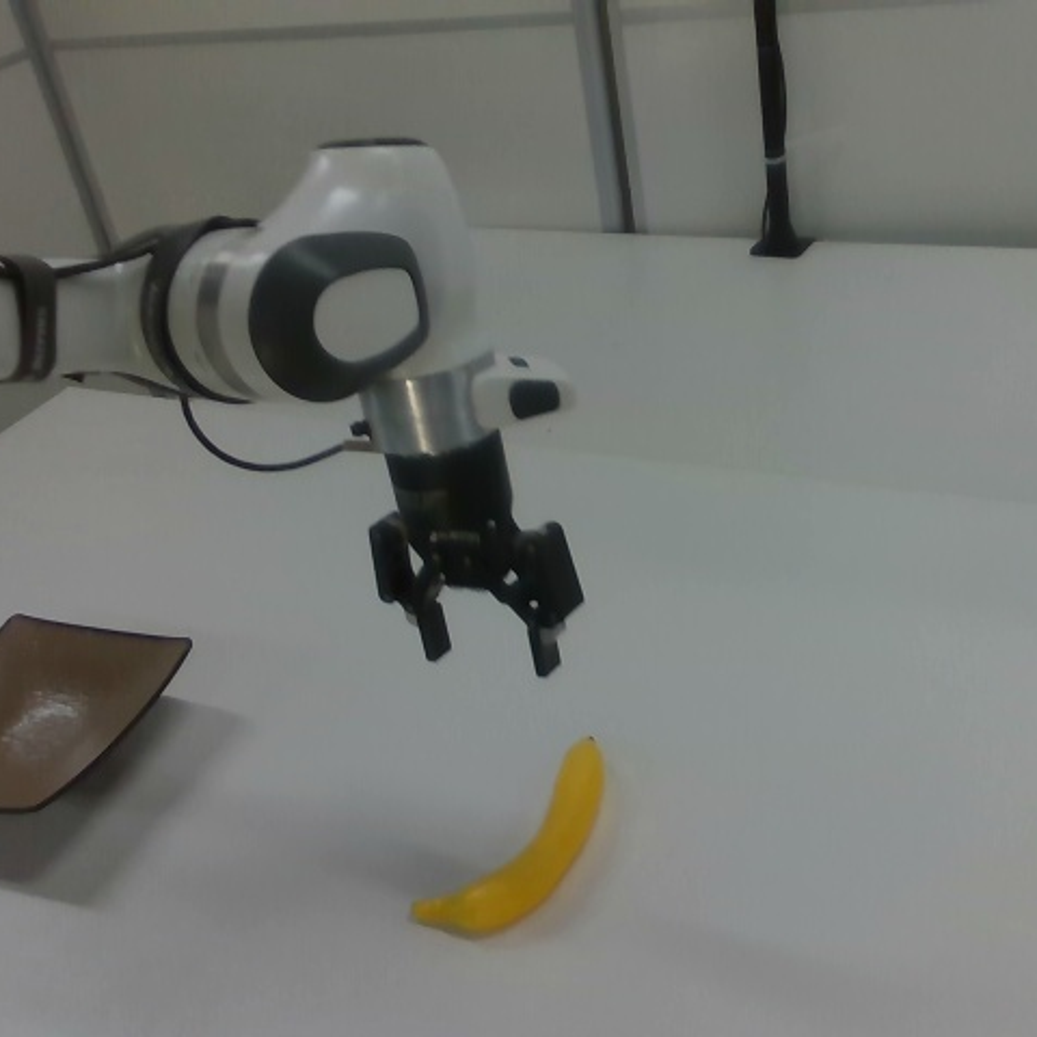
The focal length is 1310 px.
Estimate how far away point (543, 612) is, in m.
0.839
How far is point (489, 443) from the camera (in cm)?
81.6
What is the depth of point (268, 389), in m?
0.698
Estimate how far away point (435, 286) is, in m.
0.752
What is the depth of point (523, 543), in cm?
82.5
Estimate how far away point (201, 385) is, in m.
0.736
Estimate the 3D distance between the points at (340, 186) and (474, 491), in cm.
19.9
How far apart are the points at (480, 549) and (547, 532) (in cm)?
4.8
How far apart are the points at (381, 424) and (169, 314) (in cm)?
13.8
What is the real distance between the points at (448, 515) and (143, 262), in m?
0.227
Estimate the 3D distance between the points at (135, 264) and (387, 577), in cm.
26.6
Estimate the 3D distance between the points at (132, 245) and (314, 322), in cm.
15.7
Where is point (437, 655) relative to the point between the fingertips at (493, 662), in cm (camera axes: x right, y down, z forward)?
-4.0, -0.3, 1.6
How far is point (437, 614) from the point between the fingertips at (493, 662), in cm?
5.2
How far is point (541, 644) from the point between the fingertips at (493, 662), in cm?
5.4
